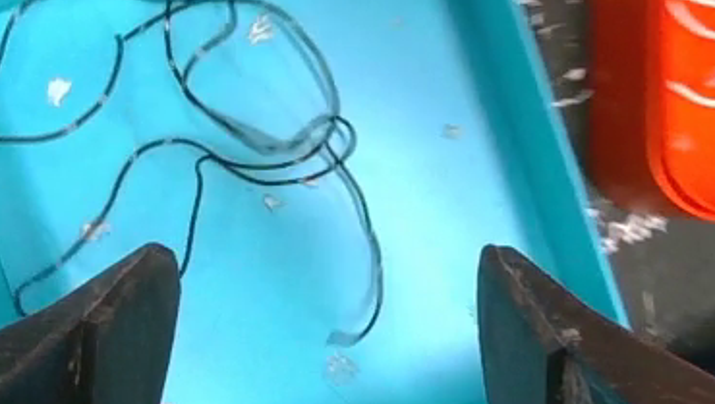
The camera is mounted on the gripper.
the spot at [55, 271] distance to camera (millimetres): 289
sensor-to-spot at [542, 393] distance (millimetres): 99
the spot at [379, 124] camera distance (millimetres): 298
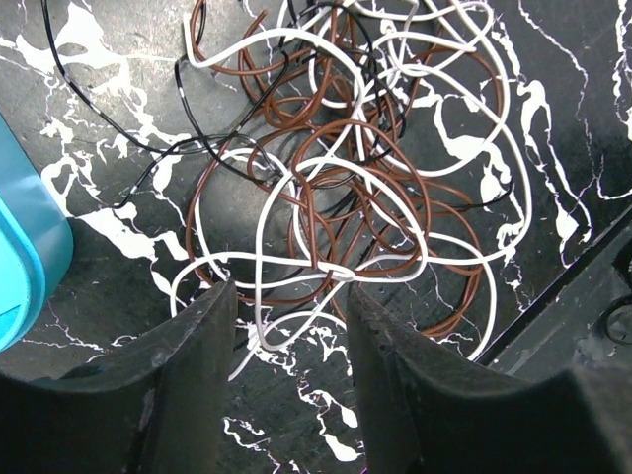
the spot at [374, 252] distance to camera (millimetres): 207
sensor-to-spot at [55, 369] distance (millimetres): 164
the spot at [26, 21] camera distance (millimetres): 138
